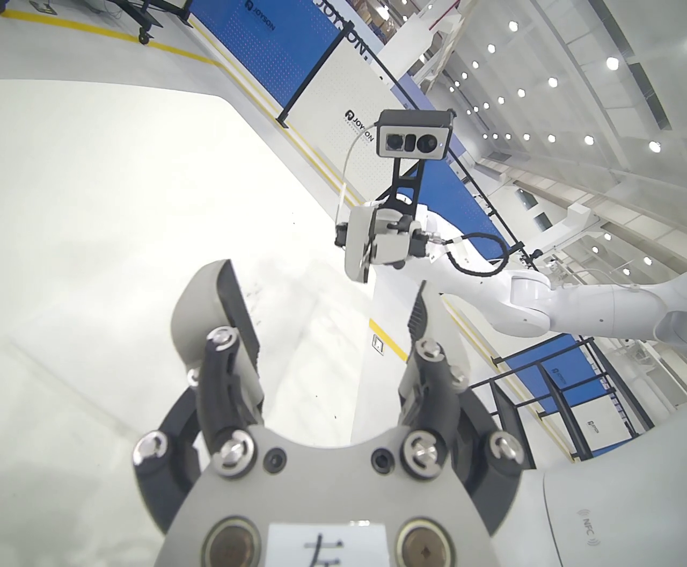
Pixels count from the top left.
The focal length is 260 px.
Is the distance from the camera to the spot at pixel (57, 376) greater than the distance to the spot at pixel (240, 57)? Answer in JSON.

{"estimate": false}

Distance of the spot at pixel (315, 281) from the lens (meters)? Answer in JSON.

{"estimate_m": 0.478}

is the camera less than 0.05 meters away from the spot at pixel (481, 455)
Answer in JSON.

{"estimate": false}

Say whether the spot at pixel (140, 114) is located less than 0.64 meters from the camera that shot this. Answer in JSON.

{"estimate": true}

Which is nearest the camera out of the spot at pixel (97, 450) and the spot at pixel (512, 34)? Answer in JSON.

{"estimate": "spot at pixel (97, 450)"}

